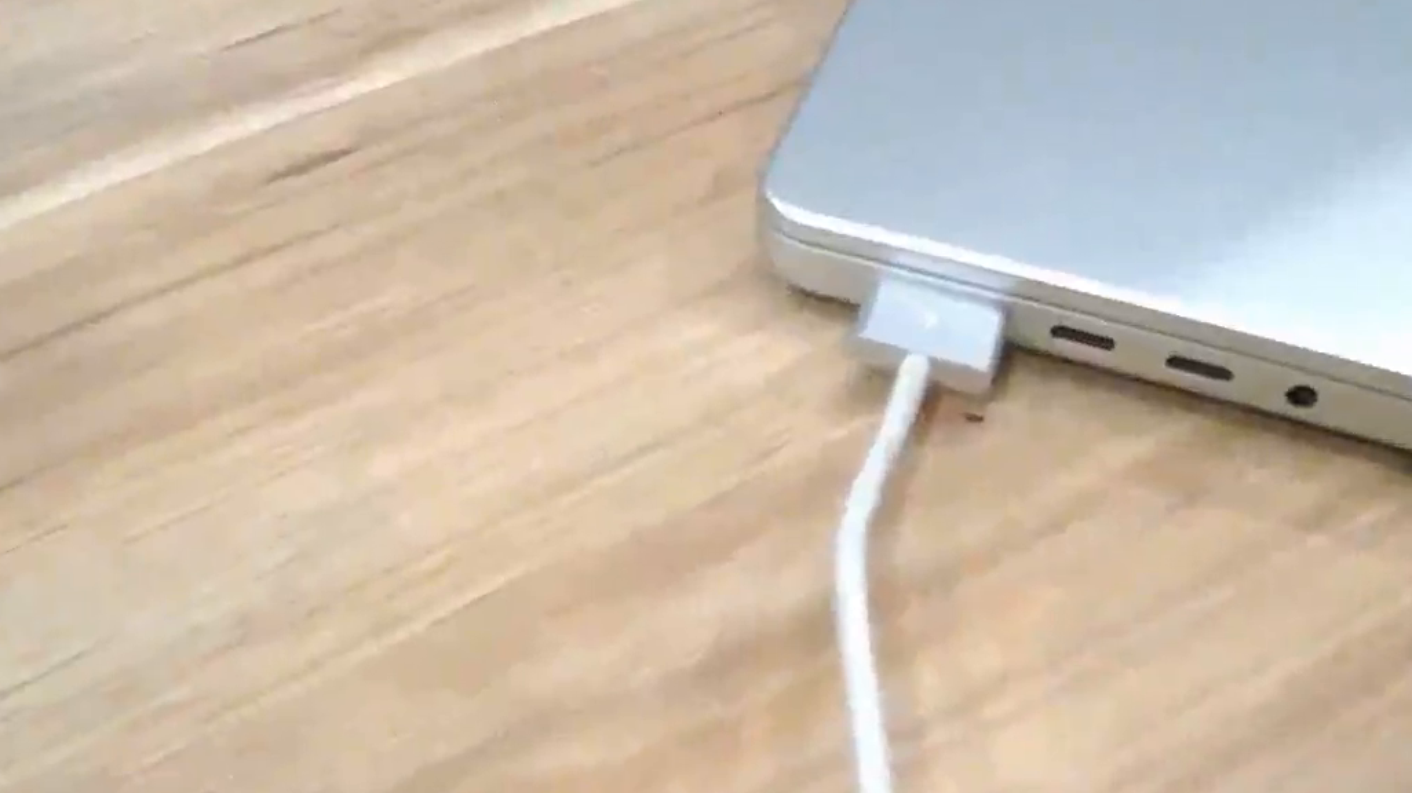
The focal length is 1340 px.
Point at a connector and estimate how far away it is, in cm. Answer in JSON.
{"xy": [934, 321], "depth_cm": 16.6}
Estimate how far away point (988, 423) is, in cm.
17.1
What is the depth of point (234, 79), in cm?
21.9
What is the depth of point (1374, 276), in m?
0.17
